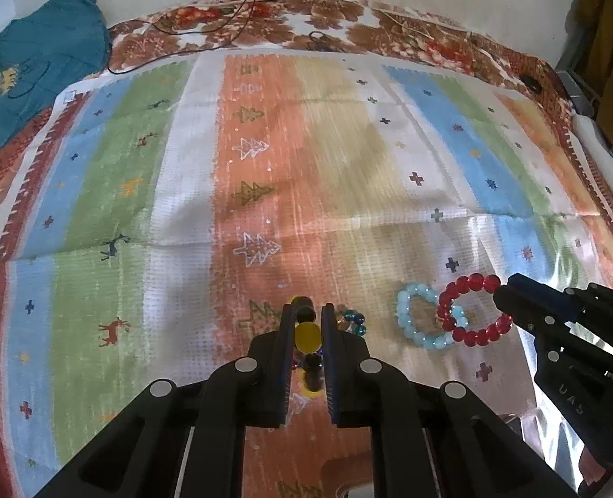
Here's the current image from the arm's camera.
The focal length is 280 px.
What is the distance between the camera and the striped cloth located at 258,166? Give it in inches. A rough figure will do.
11 inches
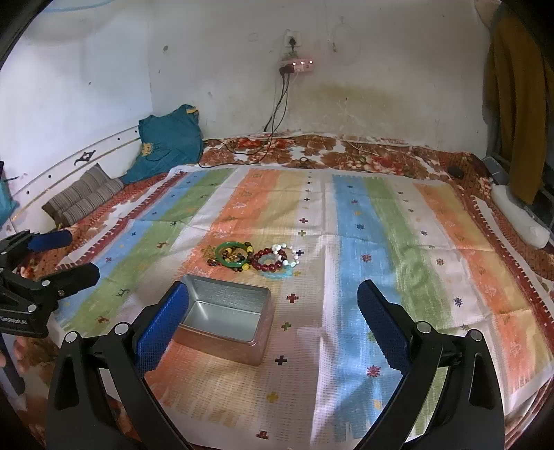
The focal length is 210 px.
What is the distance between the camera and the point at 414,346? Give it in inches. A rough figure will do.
2 inches
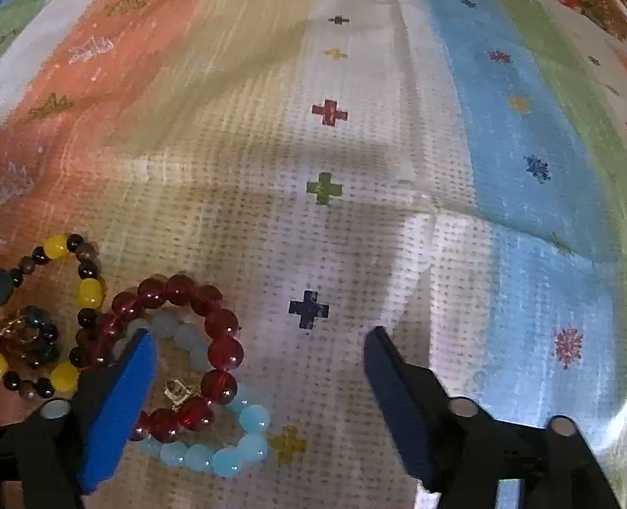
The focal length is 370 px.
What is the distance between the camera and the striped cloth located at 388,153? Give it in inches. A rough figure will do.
7 inches
